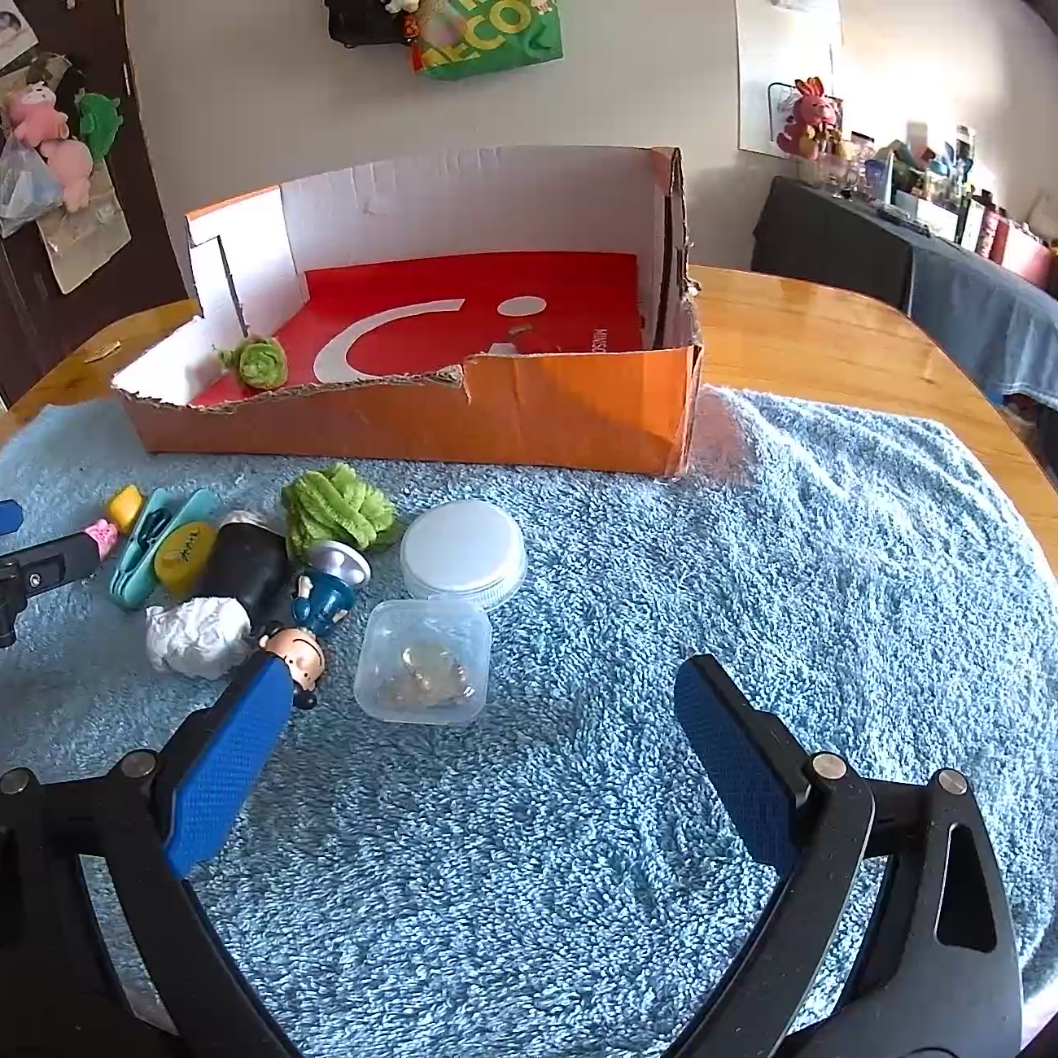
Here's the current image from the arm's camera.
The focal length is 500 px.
Question: If something were placed exactly halfway between the green cabbage toy and the white lid, would it appear to the left of the green cabbage toy?
Answer: no

Question: If we want the green cabbage toy and the white lid less likely to touch, which way should the white lid be nudged sideways in the picture, left or right?
Answer: right

Question: Towing the green yarn knot and the green cabbage toy away from the lens together, is the green cabbage toy the trailing one?
Answer: no

Question: If the image were mistakenly rotated 180 degrees, which side of centre would the green yarn knot land on, right or left?
Answer: right

Question: If someone looks at this photo as it is, which side, right or left, should they search for the green yarn knot?
Answer: left

